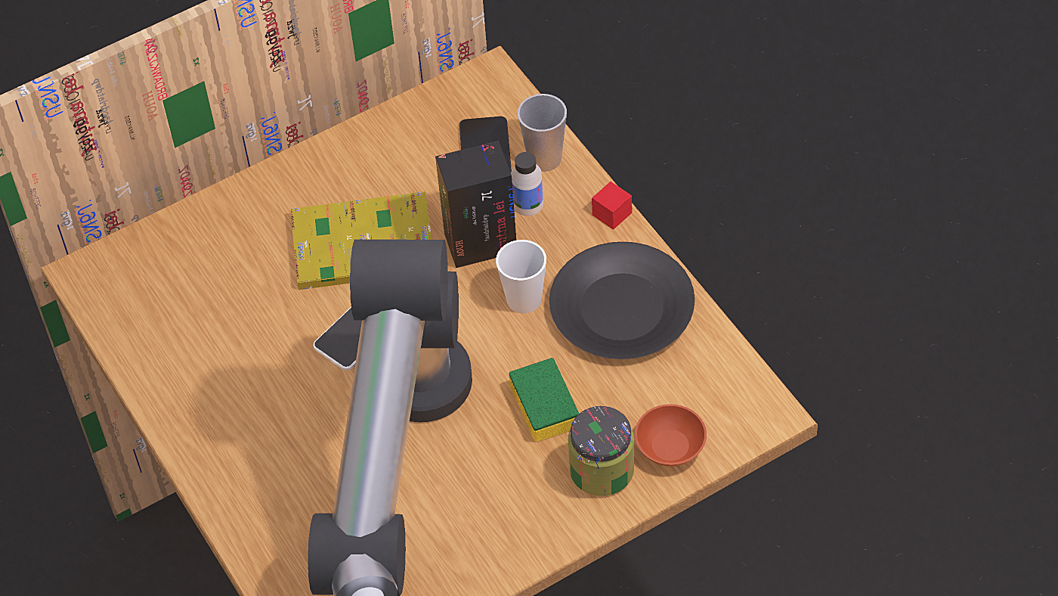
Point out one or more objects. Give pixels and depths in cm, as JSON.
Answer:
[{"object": "sponge", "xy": [543, 398], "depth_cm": 306.0}, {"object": "box", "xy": [476, 203], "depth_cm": 313.5}]

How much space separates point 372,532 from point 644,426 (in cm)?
42.3

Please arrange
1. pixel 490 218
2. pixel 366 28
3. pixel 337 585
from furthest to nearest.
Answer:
pixel 366 28
pixel 490 218
pixel 337 585

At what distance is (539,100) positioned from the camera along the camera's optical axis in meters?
3.294

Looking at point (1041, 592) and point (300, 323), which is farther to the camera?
point (1041, 592)

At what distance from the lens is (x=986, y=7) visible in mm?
4563

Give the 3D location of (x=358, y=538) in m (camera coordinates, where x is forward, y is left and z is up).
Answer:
(2.830, 0.211, -0.296)

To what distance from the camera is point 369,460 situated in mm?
2819

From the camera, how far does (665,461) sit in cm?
302.6

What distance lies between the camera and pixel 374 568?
2810 millimetres

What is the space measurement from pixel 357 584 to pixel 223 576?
1.116 metres

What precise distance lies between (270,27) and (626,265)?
61.6cm

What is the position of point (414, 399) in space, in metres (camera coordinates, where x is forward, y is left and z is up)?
(3.067, 0.153, -0.136)

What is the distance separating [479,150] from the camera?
3137 mm

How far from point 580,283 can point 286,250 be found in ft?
1.401

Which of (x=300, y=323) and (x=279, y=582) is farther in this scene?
(x=300, y=323)

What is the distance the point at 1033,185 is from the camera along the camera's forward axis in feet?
14.081

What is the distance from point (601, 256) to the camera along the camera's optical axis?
3.221 meters
